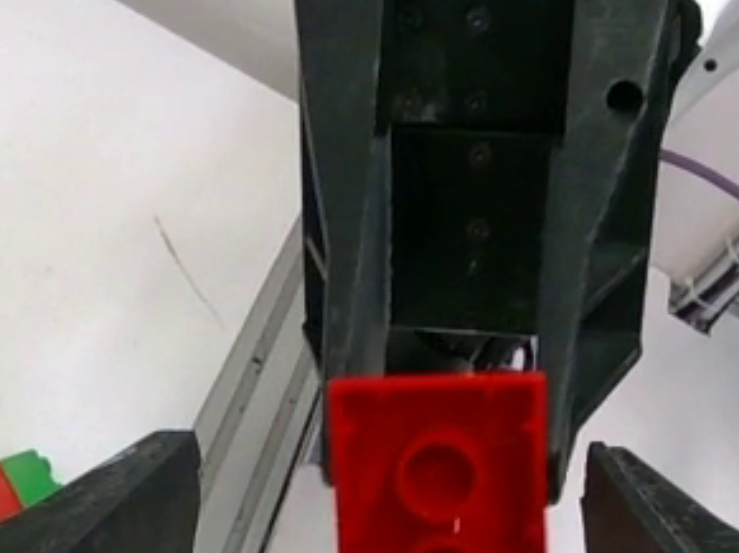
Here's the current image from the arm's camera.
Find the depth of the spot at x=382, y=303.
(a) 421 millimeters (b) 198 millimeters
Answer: (b)
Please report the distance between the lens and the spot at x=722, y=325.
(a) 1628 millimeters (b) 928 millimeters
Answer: (b)
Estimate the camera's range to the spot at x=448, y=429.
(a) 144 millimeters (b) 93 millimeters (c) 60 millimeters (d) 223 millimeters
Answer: (a)
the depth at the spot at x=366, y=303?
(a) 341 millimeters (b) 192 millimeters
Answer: (b)
